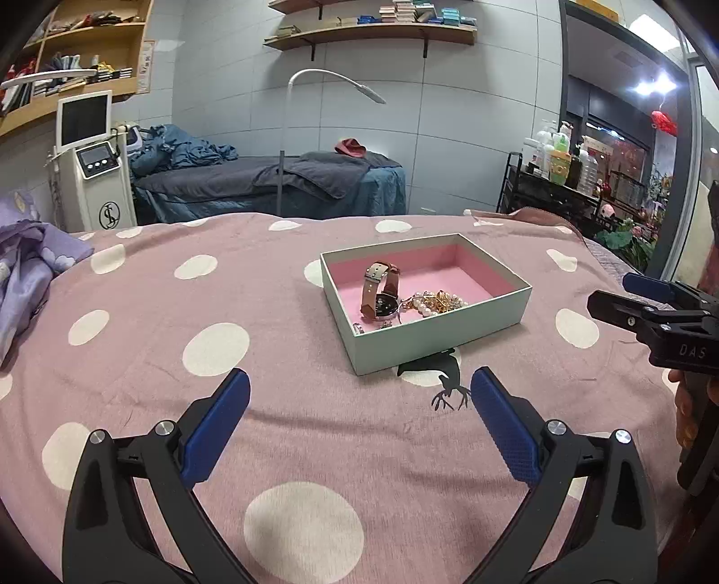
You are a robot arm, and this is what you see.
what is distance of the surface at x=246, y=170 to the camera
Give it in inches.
39.7 inches
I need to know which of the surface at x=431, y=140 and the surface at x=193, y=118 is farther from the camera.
The surface at x=193, y=118
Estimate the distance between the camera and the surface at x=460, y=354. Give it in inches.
9.7 inches
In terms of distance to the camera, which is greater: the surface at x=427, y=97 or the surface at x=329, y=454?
The surface at x=427, y=97
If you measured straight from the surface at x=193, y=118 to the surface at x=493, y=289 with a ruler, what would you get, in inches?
103.5 inches
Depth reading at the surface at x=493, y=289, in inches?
12.5 inches
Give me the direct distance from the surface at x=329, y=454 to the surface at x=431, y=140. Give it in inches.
57.8 inches
